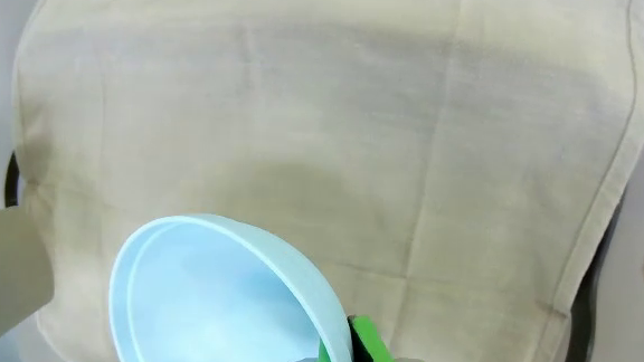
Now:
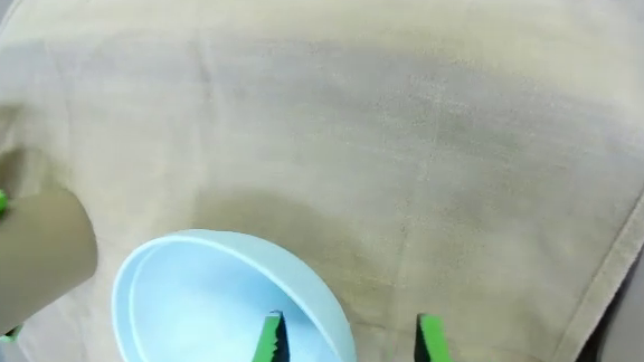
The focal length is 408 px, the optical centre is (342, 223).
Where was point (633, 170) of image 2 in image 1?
[611, 125]
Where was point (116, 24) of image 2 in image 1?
[156, 12]
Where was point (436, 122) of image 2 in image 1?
[446, 91]
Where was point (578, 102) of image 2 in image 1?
[562, 72]
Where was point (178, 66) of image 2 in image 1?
[217, 49]
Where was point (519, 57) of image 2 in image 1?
[512, 38]
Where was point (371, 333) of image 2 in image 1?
[393, 283]
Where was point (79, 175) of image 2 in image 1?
[113, 153]
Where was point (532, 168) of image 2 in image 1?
[527, 127]
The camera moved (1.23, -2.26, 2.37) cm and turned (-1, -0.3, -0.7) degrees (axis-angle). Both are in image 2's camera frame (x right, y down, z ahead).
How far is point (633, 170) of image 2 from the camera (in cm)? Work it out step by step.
Match in image 1: (611, 125)
Lens distortion: too large to triangulate
Estimated depth ≈ 11.2 cm
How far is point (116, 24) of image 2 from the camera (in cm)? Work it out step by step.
Match in image 1: (156, 12)
Lens distortion: too large to triangulate
Estimated depth ≈ 17.2 cm
